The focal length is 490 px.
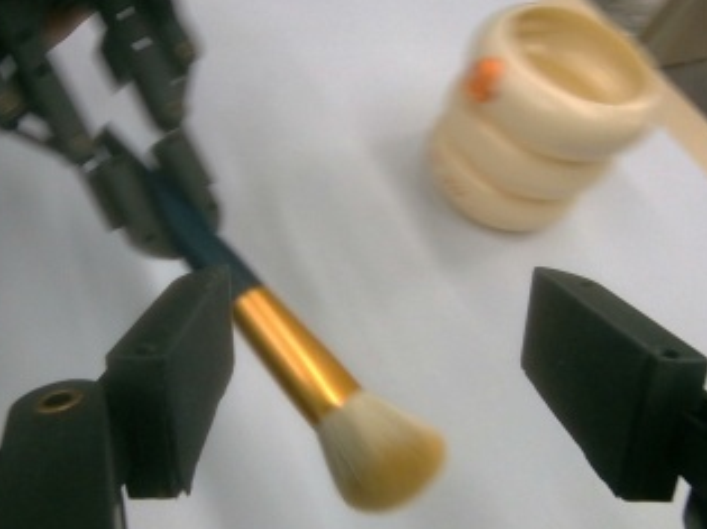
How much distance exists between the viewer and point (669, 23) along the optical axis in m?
1.706

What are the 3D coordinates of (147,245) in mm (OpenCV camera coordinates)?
(-70, -7, 164)

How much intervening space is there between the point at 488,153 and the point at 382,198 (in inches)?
2.72

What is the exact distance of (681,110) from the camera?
48.0 centimetres

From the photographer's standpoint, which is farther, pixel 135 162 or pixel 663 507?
pixel 663 507

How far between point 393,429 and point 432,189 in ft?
0.666

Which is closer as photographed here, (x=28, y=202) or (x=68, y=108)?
(x=68, y=108)

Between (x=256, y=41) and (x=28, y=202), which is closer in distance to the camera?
(x=28, y=202)

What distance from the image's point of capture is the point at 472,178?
28.6 cm

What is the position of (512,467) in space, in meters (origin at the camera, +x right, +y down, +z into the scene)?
(0.078, 0.100, 0.243)

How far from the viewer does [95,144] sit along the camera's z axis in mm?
154

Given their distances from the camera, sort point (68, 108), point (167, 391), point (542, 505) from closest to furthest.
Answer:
point (167, 391) < point (68, 108) < point (542, 505)

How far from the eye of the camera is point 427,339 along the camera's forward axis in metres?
0.265

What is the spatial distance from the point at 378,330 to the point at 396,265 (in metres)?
0.043

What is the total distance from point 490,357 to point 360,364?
0.074 metres

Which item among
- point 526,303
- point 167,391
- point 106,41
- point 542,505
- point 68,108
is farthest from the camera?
point 526,303

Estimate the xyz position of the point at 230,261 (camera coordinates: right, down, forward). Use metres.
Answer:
(-0.041, -0.001, 0.161)

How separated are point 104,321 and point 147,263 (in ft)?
0.119

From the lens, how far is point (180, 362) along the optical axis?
0.231 ft

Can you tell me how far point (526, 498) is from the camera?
0.777ft

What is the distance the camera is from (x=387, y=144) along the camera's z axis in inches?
12.93

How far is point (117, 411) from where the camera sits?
2.58 inches

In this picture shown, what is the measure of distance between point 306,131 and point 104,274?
0.503 feet
